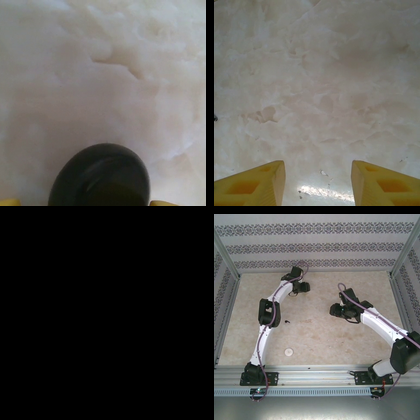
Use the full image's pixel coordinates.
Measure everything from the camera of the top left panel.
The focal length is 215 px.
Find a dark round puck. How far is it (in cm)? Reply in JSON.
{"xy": [99, 202], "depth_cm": 7.9}
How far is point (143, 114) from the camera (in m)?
0.112
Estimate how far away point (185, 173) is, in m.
0.120
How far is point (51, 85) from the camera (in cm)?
9.8
